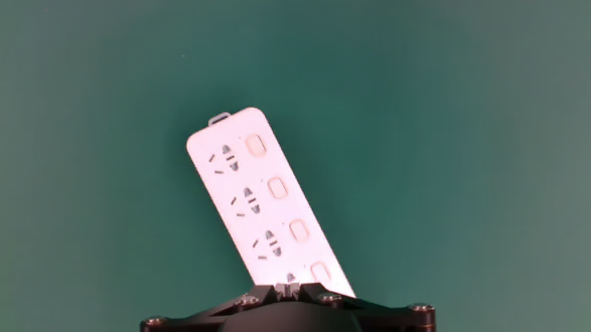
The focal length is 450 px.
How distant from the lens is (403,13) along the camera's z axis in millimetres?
432

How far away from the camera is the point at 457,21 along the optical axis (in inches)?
17.12

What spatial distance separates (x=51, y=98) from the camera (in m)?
0.416

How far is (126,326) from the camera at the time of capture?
41.7 centimetres

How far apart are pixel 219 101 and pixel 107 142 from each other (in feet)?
0.360

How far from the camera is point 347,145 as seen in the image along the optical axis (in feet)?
1.407

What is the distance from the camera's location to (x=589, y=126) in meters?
0.440

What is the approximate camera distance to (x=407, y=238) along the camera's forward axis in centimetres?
43.0

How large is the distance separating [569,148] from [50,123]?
0.486 m

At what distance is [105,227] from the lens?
0.417m

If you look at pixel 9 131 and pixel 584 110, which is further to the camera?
pixel 584 110

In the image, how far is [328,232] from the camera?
427 millimetres

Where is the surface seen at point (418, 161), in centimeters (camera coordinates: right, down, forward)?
(11.6, -0.4, 43.2)

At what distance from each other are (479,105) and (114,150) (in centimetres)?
34.5

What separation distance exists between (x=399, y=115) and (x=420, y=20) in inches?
3.59

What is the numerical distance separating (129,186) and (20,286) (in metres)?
0.134

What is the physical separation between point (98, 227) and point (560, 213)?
435mm

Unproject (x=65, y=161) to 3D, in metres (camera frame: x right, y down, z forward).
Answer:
(-0.210, -0.004, 0.416)

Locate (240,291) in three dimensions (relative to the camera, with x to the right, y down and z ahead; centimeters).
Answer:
(-5.2, 11.7, 42.2)
